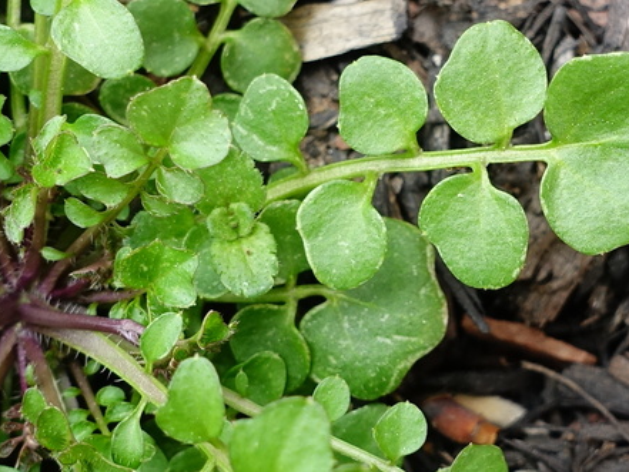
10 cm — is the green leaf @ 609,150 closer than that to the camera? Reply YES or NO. NO.
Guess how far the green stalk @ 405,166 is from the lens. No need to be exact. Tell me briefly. Roughly 15 cm.
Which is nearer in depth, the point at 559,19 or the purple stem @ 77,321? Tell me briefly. Going with the purple stem @ 77,321.
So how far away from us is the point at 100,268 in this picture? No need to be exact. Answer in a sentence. The point at 100,268 sits about 16 cm away.
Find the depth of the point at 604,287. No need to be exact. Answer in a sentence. That's 18 cm.
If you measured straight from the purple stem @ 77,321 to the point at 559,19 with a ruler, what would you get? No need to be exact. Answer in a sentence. It's about 7 cm.
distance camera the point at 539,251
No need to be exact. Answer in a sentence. The point at 539,251 sits about 17 cm away.
